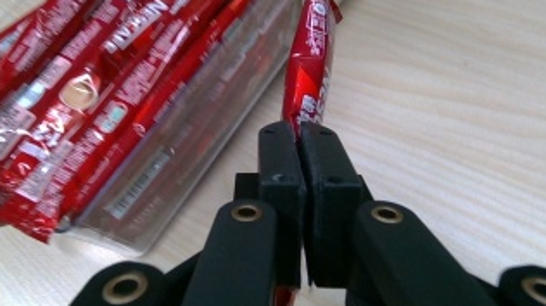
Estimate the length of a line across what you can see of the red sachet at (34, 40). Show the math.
Physical span ≈ 1.7 cm
Edge pixels: (24, 31), (50, 56)
Apparent span = √((50 − 24)² + (56 − 31)²) = 36 px
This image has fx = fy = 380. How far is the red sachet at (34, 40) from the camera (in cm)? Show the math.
Distance from the camera = focal length × physical span / apparent span = 380 × 1.7 / 36 = 17.9 cm
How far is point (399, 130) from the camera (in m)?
0.207
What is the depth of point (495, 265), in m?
0.163
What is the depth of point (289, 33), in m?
0.207
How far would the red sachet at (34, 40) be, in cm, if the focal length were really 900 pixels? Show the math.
Distance from the camera = focal length × physical span / apparent span = 900 × 1.7 / 36 = 42.5 cm
